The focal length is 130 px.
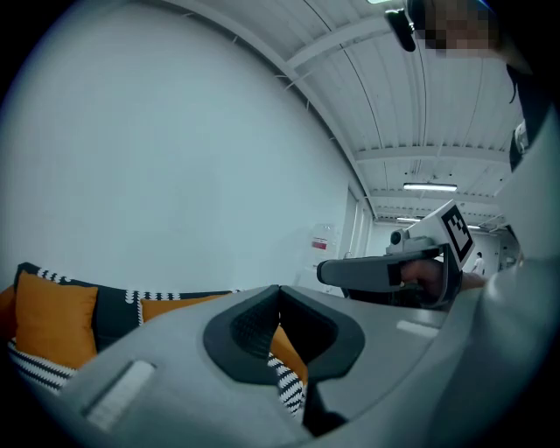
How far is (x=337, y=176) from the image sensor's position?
2.075 metres

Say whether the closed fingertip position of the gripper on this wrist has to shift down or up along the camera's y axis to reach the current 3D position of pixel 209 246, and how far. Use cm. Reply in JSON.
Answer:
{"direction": "down", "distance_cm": 10.0}

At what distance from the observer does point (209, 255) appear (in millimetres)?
750

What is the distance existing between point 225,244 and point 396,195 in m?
4.823

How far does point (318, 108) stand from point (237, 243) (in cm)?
198.7

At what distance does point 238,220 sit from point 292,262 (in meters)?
0.763

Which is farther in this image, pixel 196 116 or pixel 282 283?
pixel 282 283

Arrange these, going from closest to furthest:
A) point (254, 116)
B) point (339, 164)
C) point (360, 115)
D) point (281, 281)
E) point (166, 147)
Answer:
1. point (166, 147)
2. point (254, 116)
3. point (281, 281)
4. point (360, 115)
5. point (339, 164)

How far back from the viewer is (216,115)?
2.292 feet

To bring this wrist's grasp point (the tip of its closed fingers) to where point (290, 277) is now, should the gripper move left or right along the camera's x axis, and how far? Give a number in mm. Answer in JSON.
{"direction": "right", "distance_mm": 110}

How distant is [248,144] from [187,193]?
0.573m

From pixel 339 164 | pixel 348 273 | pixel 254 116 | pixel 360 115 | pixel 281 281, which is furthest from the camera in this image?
pixel 339 164

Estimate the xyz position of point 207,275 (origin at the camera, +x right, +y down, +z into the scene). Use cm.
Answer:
(-45.6, 34.0, 73.7)

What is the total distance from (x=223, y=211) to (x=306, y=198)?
969 millimetres

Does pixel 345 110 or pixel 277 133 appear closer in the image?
pixel 277 133

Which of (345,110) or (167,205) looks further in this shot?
(345,110)

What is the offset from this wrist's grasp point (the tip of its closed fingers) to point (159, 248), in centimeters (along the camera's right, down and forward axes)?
(-64.1, 9.1, 43.2)

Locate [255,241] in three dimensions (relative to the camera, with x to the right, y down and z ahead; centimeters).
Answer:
(-18.6, 15.8, 100.4)

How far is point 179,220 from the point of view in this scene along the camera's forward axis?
620mm

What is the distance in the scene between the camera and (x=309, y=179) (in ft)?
4.916

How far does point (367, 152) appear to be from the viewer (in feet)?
7.482

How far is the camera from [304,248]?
1486 millimetres

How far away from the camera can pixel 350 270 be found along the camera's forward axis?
0.105 metres

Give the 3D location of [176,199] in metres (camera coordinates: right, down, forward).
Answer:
(-0.563, -0.118, 0.602)

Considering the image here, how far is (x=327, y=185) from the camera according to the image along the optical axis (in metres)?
1.831

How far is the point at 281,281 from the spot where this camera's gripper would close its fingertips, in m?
1.238

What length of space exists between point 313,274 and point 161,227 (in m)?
1.452
